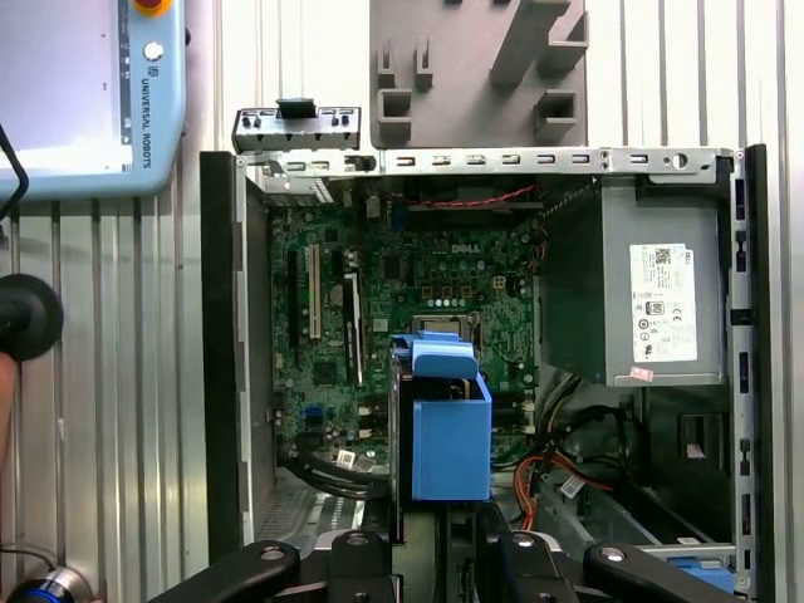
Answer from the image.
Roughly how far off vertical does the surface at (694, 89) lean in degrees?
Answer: roughly 90°
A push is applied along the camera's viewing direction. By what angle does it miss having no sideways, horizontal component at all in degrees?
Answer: roughly 1°
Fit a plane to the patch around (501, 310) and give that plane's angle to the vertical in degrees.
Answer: roughly 88°
